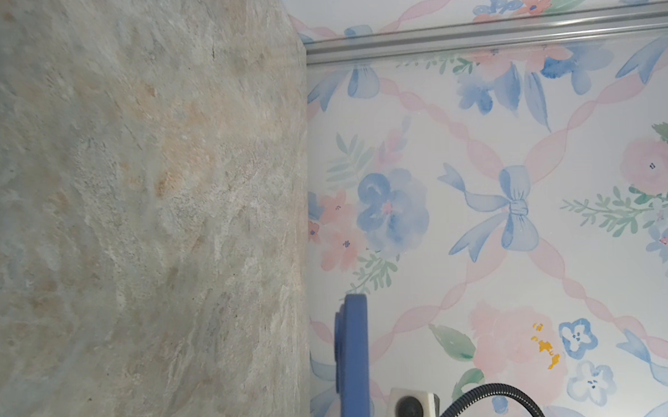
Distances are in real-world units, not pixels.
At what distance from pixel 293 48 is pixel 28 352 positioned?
1.715ft

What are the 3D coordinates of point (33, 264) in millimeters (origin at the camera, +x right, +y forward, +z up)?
(-143, 183, -26)

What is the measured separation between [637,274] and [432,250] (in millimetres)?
335

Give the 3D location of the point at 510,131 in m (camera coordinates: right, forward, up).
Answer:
(0.314, 0.658, 0.125)

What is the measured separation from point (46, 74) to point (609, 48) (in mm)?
776

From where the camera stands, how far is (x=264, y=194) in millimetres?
465

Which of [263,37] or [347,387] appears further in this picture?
[263,37]

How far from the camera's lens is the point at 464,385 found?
0.621 m

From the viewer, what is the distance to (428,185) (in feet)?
2.226

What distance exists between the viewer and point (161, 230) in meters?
0.275

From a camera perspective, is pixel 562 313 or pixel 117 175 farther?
pixel 562 313

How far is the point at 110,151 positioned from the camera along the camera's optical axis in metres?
0.234

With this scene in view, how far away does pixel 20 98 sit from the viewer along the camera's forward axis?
7.28 inches

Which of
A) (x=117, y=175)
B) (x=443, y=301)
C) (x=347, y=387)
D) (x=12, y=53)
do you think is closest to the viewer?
(x=347, y=387)

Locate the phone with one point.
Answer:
[354, 364]

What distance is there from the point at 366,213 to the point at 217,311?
40.2cm

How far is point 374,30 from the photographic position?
68.6cm

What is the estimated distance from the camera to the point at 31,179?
0.186m
